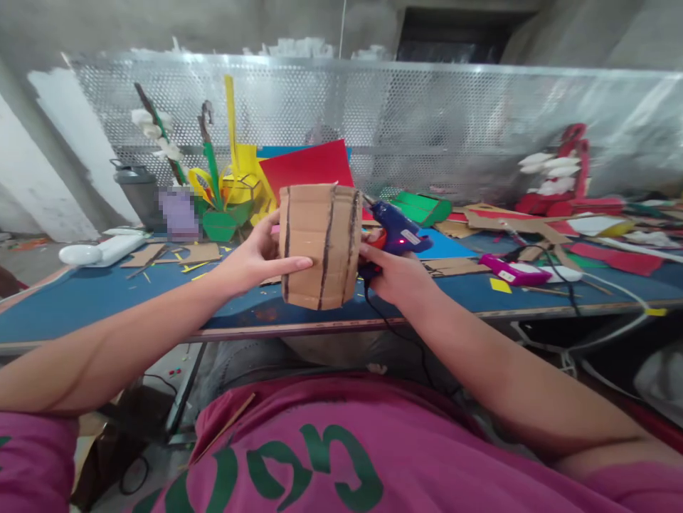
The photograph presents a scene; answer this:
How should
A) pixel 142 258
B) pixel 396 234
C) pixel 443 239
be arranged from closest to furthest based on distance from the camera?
pixel 396 234 < pixel 142 258 < pixel 443 239

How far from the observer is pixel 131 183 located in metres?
0.507

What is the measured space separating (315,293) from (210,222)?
1.302 ft

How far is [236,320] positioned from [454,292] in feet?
1.203

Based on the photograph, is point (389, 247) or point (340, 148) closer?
point (389, 247)

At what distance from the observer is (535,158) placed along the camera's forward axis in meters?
0.841

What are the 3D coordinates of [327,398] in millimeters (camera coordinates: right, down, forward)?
(-18, 239, 286)

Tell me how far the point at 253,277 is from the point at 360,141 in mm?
2364

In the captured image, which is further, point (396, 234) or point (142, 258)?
point (142, 258)

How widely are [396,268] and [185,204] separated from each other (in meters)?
0.517

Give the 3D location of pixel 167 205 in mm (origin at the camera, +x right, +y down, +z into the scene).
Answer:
(-410, -161, 478)

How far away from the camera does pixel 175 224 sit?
48.6 cm

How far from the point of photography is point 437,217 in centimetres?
70.2

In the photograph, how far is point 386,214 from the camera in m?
0.290

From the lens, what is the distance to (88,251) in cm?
34.8

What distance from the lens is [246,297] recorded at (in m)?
0.343

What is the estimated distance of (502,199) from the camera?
40.26 inches

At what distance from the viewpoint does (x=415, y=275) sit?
293mm

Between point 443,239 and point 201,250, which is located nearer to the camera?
point 201,250

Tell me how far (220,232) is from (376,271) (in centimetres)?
39.7

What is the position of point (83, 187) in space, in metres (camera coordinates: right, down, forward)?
(-2.178, -0.781, 1.585)

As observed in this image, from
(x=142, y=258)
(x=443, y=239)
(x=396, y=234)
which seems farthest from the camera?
(x=443, y=239)

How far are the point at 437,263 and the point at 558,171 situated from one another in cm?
66.7
